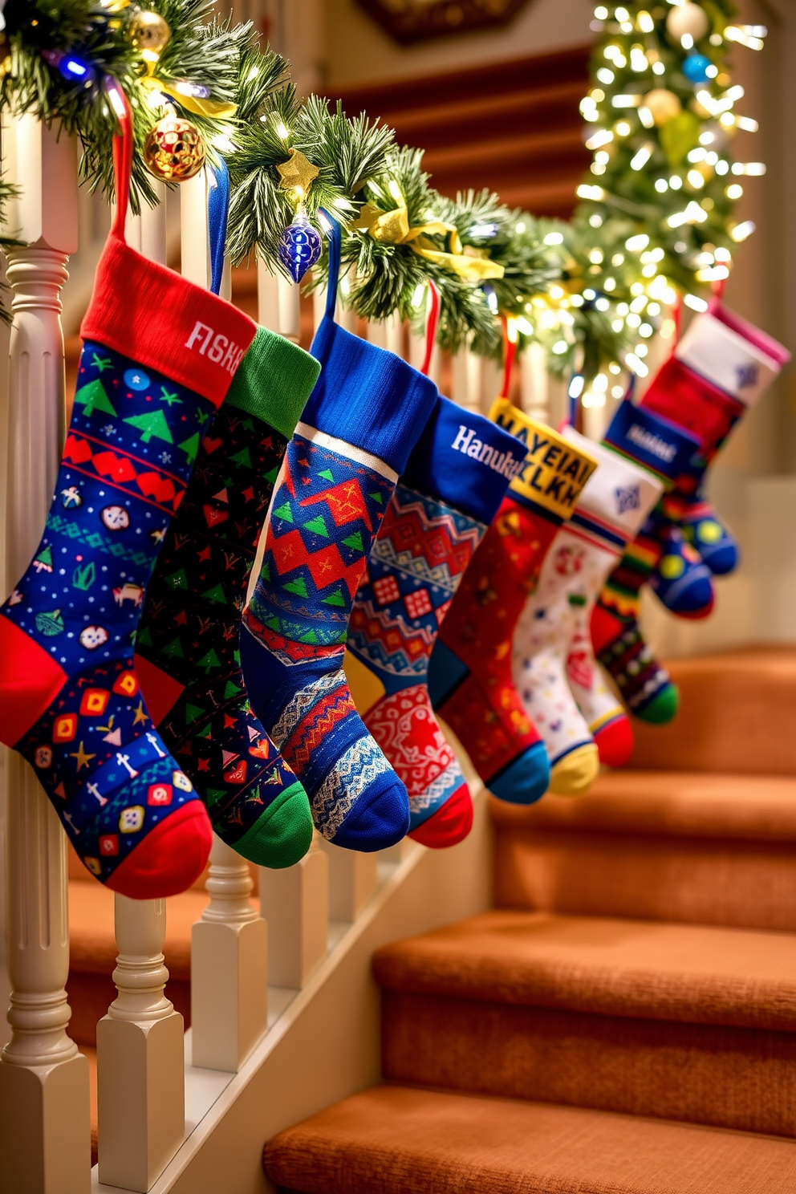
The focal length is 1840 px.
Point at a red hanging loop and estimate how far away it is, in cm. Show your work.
Pixel: (120, 154)
Endpoints: (115, 79), (122, 239)
Size in pixels = sqrt((122 - 115)^2 + (239 - 79)^2) = 160 px
Actual size ≈ 12.3 cm
Distance from the camera = focal length * actual size / size in pixels = 1840 * 12.3 / 160 = 141.4 cm
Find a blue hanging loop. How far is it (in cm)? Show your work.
Pixel: (217, 221)
Endpoints: (215, 294), (220, 158)
Size in pixels = sqrt((220 - 215)^2 + (294 - 158)^2) = 136 px
Actual size ≈ 11.4 cm
Distance from the camera = focal length * actual size / size in pixels = 1840 * 11.4 / 136 = 154.2 cm
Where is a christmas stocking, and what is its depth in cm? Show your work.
Pixel: (327, 580)
Endpoints: (322, 834), (332, 246)
Size in pixels = sqrt((332 - 322)^2 + (834 - 246)^2) = 588 px
Actual size ≈ 51.1 cm
Distance from the camera = focal length * actual size / size in pixels = 1840 * 51.1 / 588 = 159.9 cm
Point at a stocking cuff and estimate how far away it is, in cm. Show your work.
Pixel: (166, 322)
Endpoints: (95, 277), (237, 367)
Size in pixels = sqrt((237 - 95)^2 + (367 - 277)^2) = 168 px
Actual size ≈ 13.0 cm
Distance from the camera = focal length * actual size / size in pixels = 1840 * 13.0 / 168 = 142.4 cm
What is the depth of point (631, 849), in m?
2.211
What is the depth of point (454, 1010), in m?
1.997
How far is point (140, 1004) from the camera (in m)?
1.622
